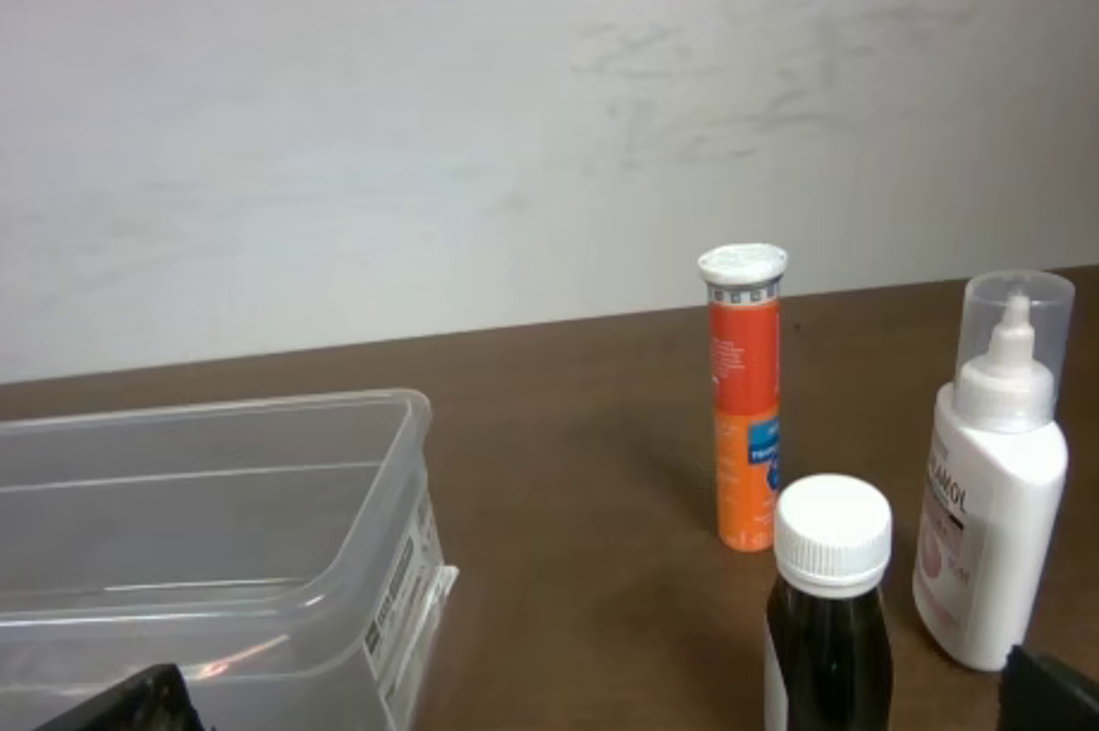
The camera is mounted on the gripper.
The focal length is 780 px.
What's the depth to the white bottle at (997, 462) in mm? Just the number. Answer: 241
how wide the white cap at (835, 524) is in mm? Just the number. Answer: 29
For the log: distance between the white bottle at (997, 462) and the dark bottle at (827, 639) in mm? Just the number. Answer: 84
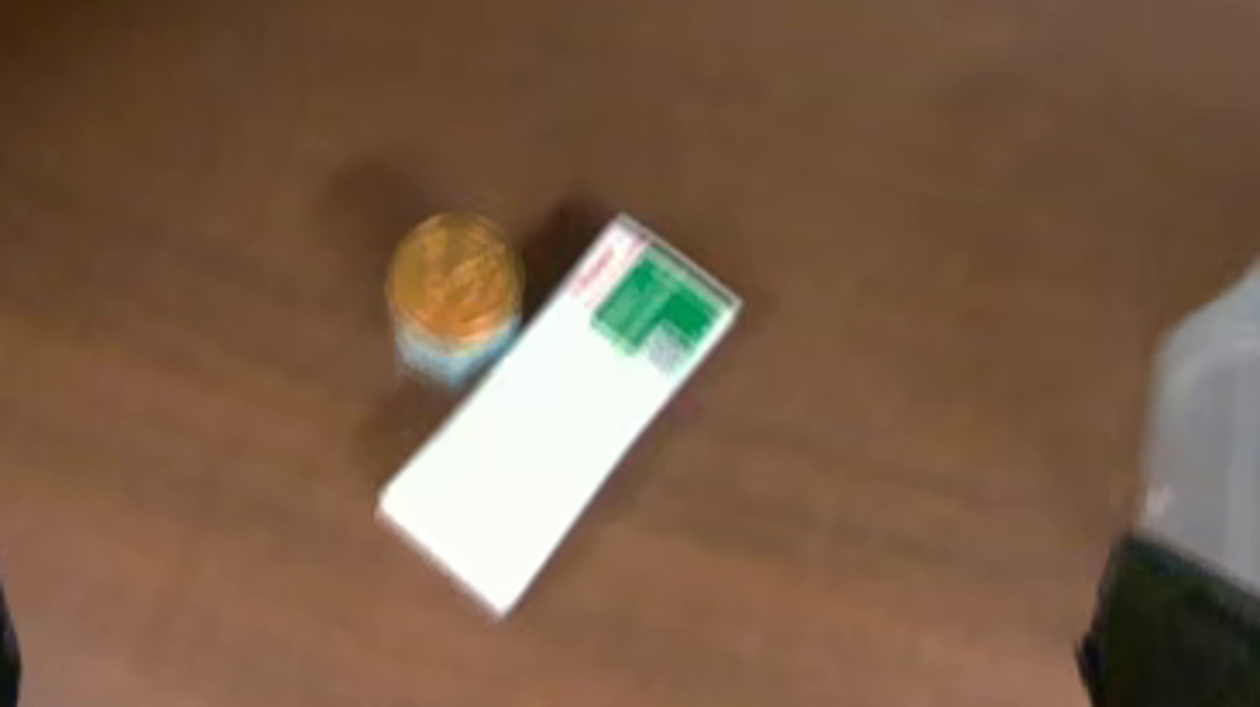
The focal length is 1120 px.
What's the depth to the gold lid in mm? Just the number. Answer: 346
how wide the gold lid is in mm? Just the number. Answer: 40
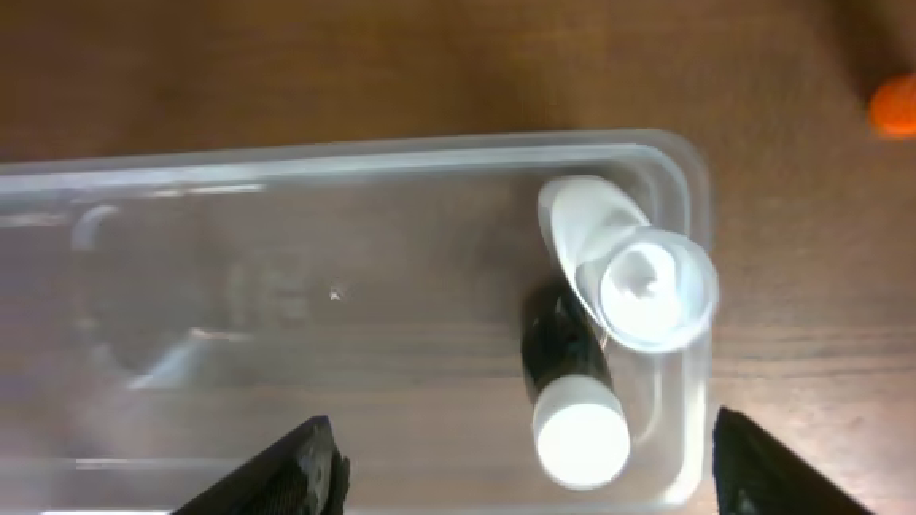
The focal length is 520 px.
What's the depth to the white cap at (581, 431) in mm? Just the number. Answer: 161
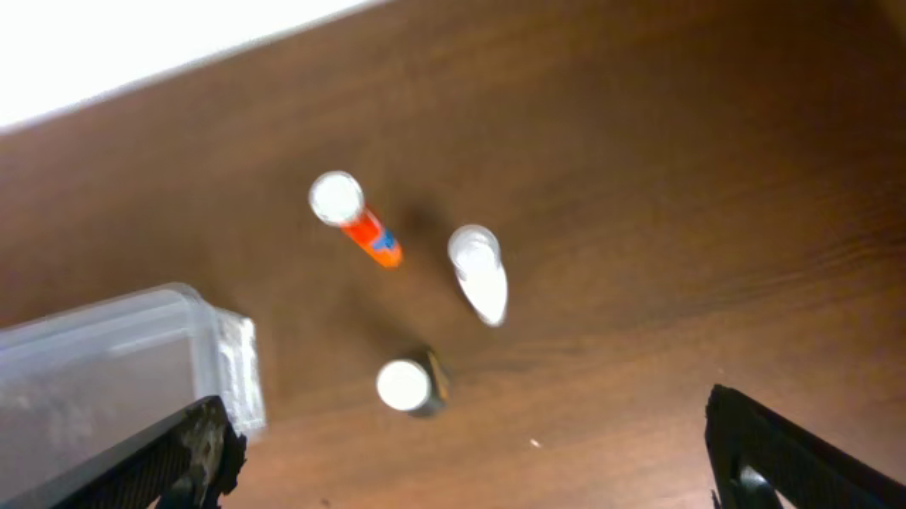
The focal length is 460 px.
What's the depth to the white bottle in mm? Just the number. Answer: 288
